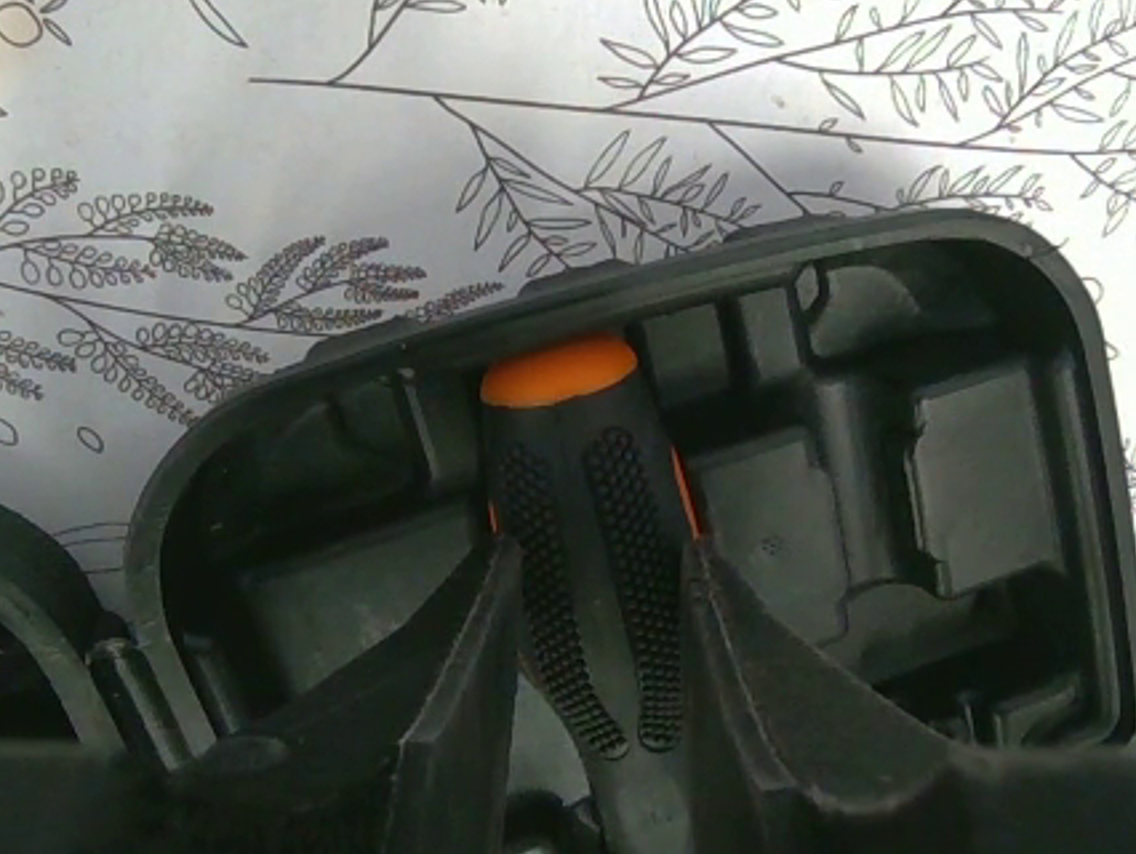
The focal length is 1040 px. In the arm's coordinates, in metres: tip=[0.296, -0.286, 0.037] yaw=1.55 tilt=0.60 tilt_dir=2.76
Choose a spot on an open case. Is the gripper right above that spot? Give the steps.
Open case: pixel (1097, 551)
Spot straight below the gripper: (594, 560)
Error right in the image ≈ 0.088 m
Error up in the image ≈ -0.009 m
Image right, in the arm's axes = (cos(yaw), sin(yaw)) = (cos(1.55), sin(1.55)) = (0.021, 1.000)
Image up, in the arm's axes = (-sin(yaw), cos(yaw)) = (-1.000, 0.021)
Move = error right × image right + error up × image up = 0.088 × (0.021, 1.000) + (-0.009) × (-1.000, 0.021) = (0.011, 0.088) m
Target = tip + move = (0.296, -0.286) + (0.011, 0.088) = (0.307, -0.198) m
Length of the move = √(0.011² + 0.088²) = 0.089 m
Lined up (within 0.02 m)? 0.089 ≥ 0.02, so no
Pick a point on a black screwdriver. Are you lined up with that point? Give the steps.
Black screwdriver: pixel (577, 481)
Spot straight below the gripper: (594, 560)
Error right in the image ≈ -0.003 m
Error up in the image ≈ 0.013 m
Image right, in the arm's axes = (cos(yaw), sin(yaw)) = (cos(1.55), sin(1.55)) = (0.021, 1.000)
Image up, in the arm's axes = (-sin(yaw), cos(yaw)) = (-1.000, 0.021)
Move = error right × image right + error up × image up = -0.003 × (0.021, 1.000) + 0.013 × (-1.000, 0.021) = (-0.013, -0.003) m
Target = tip + move = (0.296, -0.286) + (-0.013, -0.003) = (0.283, -0.289) m
Length of the move = √((-0.013)² + (-0.003)²) = 0.013 m
Lined up (within 0.02 m)? 0.013 < 0.02, so yes
